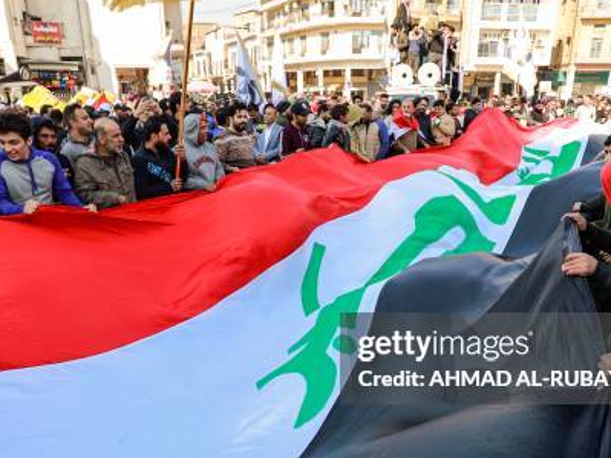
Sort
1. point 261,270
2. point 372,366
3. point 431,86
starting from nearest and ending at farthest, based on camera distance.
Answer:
point 372,366 → point 261,270 → point 431,86

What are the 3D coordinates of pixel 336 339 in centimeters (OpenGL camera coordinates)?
(17, -63, -285)

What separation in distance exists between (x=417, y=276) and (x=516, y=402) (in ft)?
4.02

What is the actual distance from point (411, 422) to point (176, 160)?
3.23 m

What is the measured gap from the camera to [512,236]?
14.8ft

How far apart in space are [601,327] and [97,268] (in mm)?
2404

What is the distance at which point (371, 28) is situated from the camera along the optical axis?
42909 mm

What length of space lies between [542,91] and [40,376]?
44909 mm

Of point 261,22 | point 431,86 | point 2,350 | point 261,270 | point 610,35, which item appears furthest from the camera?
point 261,22

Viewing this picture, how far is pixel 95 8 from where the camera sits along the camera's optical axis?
3340cm

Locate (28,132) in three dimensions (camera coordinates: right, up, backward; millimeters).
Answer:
(-2018, 703, -3484)

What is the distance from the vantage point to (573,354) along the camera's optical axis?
191 cm

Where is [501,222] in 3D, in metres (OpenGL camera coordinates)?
(1.69, 0.05, -4.58)

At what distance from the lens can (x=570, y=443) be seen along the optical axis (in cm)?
161

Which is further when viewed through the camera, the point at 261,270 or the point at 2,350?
the point at 261,270

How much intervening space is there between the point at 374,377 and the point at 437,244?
1749 mm

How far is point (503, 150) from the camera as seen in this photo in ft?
20.0

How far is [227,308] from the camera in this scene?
2820 millimetres

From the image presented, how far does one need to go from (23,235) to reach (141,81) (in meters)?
38.1

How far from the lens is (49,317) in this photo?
231cm

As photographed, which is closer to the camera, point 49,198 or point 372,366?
point 372,366

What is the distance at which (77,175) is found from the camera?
4.03m

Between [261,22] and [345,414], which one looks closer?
[345,414]
